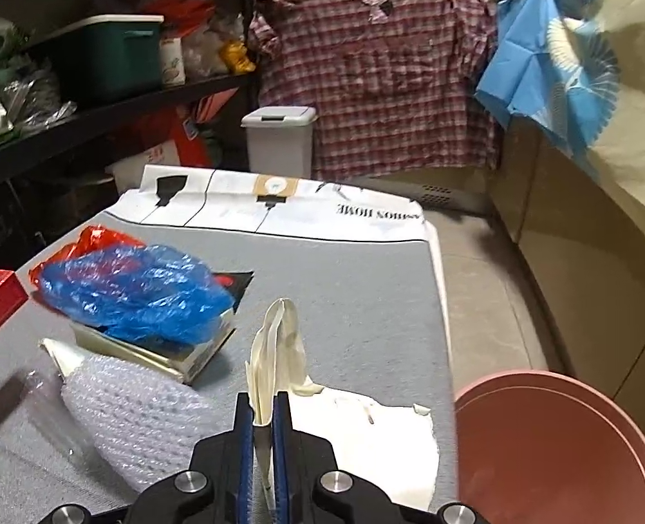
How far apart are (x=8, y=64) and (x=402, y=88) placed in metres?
1.079

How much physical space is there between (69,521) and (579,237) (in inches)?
31.25

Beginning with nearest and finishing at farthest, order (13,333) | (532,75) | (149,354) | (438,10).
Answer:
1. (149,354)
2. (13,333)
3. (532,75)
4. (438,10)

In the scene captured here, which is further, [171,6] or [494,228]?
[494,228]

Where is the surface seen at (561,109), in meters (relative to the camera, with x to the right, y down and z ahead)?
(0.438, -0.284, 0.581)

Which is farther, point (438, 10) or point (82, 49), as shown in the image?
point (438, 10)

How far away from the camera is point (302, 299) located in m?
0.350

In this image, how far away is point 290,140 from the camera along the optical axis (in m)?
1.101

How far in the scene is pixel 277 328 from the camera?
14.5 centimetres

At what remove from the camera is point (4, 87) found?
381mm

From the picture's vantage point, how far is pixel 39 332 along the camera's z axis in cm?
28.7

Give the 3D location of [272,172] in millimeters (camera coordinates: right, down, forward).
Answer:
(-143, -270, 1159)

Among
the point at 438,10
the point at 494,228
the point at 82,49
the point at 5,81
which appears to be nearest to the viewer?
the point at 5,81

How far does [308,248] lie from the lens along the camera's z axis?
0.435 m

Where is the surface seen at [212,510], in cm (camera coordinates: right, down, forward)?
(-2.1, 4.9, 6.5)

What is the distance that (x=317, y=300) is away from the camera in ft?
1.140

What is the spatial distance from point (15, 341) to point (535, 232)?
991 millimetres

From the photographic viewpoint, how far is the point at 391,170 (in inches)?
51.36

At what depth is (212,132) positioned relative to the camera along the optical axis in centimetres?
117.1

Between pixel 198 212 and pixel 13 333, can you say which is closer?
pixel 13 333

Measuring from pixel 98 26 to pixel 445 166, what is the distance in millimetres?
1061

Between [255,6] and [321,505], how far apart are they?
1.357m

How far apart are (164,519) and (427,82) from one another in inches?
51.36
